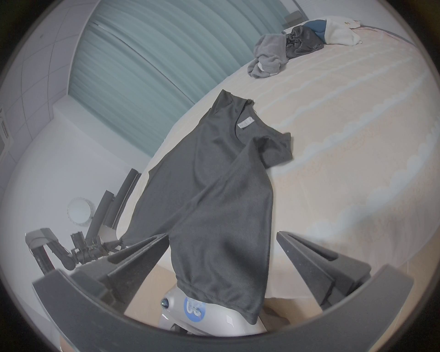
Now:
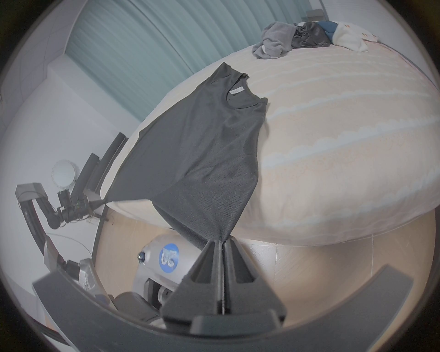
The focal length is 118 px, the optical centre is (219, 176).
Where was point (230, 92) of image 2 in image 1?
[238, 125]
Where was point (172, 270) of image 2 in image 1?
[199, 320]
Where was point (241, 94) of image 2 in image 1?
[252, 127]
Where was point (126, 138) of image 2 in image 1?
[139, 174]
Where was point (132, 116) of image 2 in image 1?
[141, 151]
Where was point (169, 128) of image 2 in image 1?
[177, 172]
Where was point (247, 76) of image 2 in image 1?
[252, 102]
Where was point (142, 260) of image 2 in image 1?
[166, 307]
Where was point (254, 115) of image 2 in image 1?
[279, 160]
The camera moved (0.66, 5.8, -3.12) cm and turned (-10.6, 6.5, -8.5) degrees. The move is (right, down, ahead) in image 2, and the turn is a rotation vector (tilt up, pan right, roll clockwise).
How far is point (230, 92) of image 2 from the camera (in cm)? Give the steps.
In image 1: (238, 125)
Lens distortion: too large to triangulate
Estimated depth ≈ 24.6 cm
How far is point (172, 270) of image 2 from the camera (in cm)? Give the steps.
In image 1: (199, 320)
Lens distortion: too large to triangulate
Estimated depth ≈ 27.7 cm
